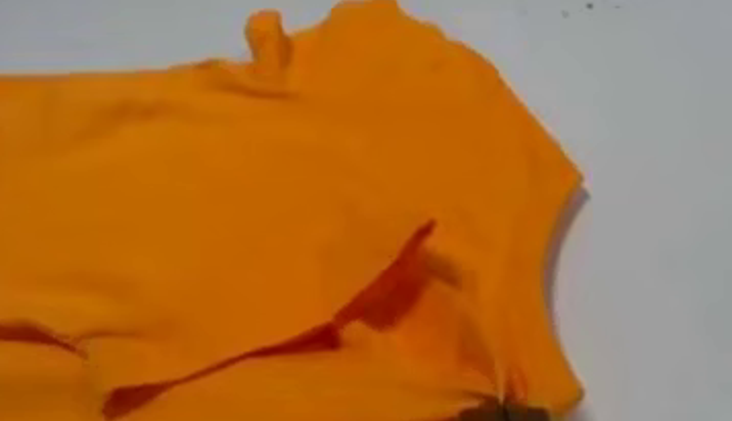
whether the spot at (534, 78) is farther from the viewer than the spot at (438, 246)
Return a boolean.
True
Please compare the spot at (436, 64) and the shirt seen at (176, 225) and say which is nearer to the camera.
shirt seen at (176, 225)
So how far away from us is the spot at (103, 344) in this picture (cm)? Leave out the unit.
31.5
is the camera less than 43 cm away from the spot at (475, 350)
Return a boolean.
True
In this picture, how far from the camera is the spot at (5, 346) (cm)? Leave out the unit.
32.8
